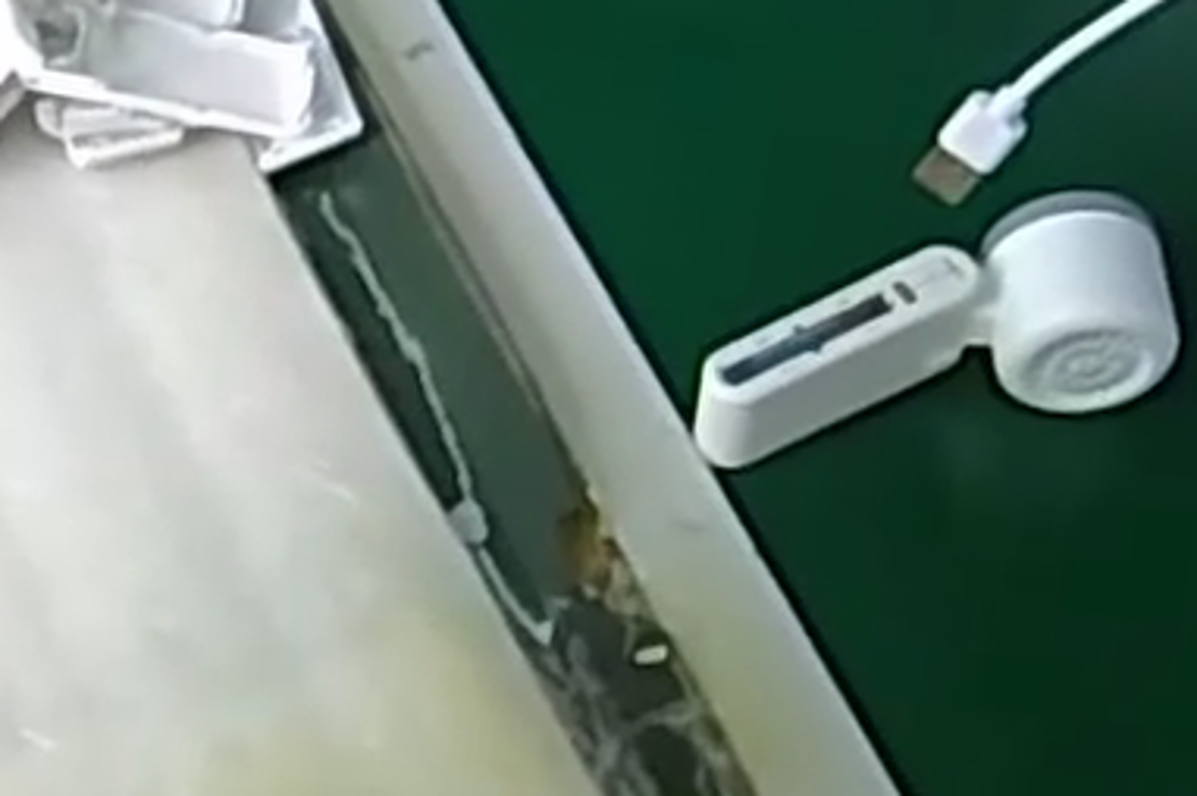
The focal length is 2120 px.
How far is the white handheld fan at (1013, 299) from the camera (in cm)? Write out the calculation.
Endpoints: (698, 382), (1178, 308)
Physical size ≈ 16.2 cm
Size in pixels = √((1178 - 698)² + (382 - 308)²) = 486 px
Distance from the camera = focal length · physical size / size in pixels = 2120 · 16.2 / 486 = 70.7 cm
